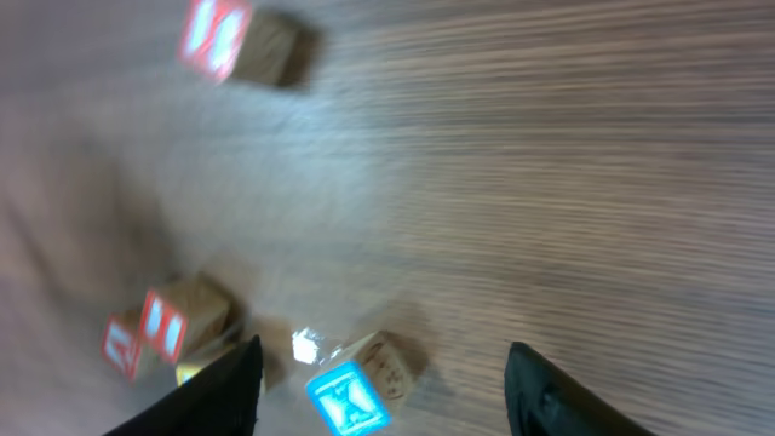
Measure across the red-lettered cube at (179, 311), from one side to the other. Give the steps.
Physical size: about 3.7 cm
Edge pixels: (164, 286), (201, 345)
Apparent size = sqrt((201 - 164)^2 + (345 - 286)^2) = 70 px
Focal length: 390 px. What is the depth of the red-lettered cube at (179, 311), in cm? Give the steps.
Distance from the camera = focal length * physical size / apparent size = 390 * 3.7 / 70 = 20.6 cm
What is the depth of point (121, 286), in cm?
25.6
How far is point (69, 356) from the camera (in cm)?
29.6
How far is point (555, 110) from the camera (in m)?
0.14
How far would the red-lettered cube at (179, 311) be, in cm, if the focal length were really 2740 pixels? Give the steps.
Distance from the camera = focal length * physical size / apparent size = 2740 * 3.7 / 70 = 144.8 cm
